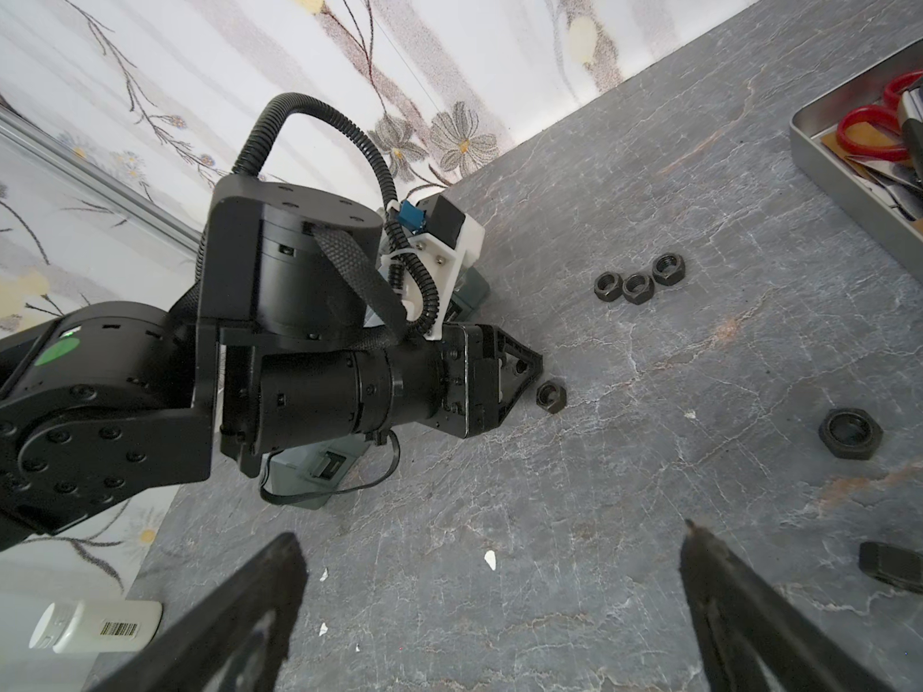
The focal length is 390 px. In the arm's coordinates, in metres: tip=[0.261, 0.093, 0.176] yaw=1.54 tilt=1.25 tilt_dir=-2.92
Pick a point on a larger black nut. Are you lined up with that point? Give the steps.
Larger black nut: pixel (640, 284)
Where the gripper would land if lowered vertically: (683, 619)
Error right in the image ≈ 0.033 m (measured parallel to the ground, though from here the point appears left of the landing spot)
Error up in the image ≈ 0.202 m
Image right, in the arm's axes = (cos(yaw), sin(yaw)) = (cos(1.54), sin(1.54)) = (0.031, 1.000)
Image up, in the arm's axes = (-sin(yaw), cos(yaw)) = (-1.000, 0.031)
Move = error right × image right + error up × image up = 0.033 × (0.031, 1.000) + 0.202 × (-1.000, 0.031) = (-0.201, 0.039) m
Goal = tip + move = (0.261, 0.093) + (-0.201, 0.039) = (0.060, 0.132) m
Distance to move = √((-0.201)² + 0.039²) = 0.205 m
Lined up (within 0.02 m)? 0.205 ≥ 0.02, so no
